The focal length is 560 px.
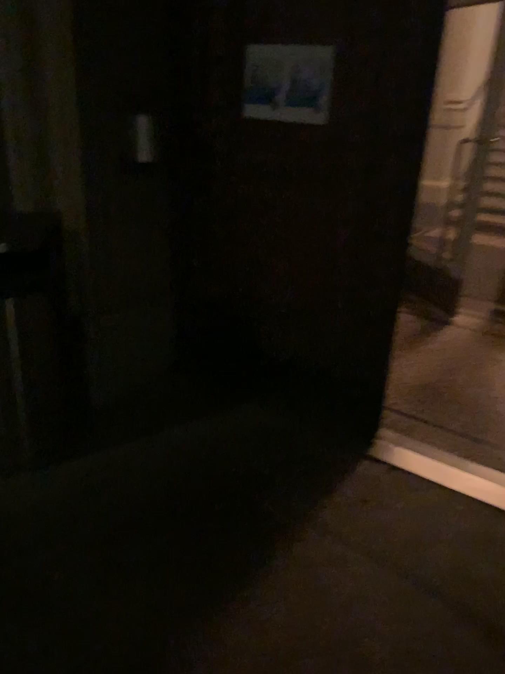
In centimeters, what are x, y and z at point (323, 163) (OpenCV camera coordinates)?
(31, -71, 239)

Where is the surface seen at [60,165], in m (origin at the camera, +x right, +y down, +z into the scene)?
(-0.83, -0.71, 2.43)

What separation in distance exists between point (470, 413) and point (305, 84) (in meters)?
1.90

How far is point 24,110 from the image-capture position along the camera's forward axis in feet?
7.77

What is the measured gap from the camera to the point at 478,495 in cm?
236

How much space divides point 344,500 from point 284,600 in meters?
0.57

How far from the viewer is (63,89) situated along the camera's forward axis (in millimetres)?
2318

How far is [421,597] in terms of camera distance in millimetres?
1889

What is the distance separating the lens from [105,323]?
285cm

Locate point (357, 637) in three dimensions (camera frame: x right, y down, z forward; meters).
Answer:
(0.33, 0.95, 1.75)

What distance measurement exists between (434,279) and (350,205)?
1.99 m

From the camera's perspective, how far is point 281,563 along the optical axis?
78.5 inches

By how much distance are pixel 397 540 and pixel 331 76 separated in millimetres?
1829

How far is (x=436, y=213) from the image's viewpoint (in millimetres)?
3980

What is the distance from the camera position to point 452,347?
381cm

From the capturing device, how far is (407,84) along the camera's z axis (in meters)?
2.08
